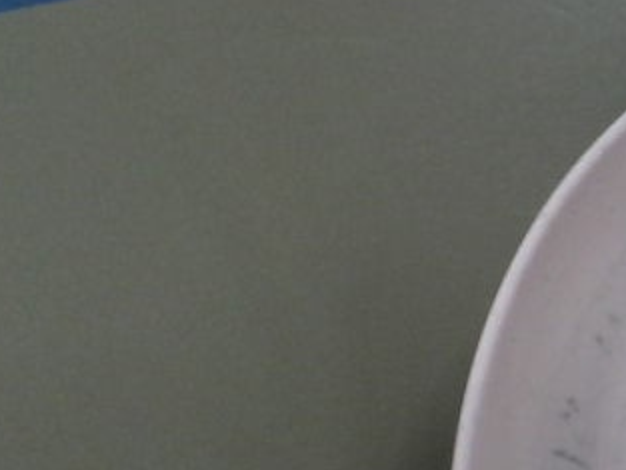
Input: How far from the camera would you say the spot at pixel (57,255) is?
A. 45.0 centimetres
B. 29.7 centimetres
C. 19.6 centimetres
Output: C. 19.6 centimetres
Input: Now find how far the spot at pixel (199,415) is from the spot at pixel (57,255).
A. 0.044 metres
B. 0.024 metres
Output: A. 0.044 metres
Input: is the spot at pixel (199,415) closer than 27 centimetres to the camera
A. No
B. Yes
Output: B. Yes
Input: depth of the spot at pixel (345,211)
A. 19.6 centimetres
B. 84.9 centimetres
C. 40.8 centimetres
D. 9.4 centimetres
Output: A. 19.6 centimetres
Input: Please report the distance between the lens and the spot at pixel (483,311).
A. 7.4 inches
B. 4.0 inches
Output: A. 7.4 inches
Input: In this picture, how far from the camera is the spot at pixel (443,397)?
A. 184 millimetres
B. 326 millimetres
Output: A. 184 millimetres
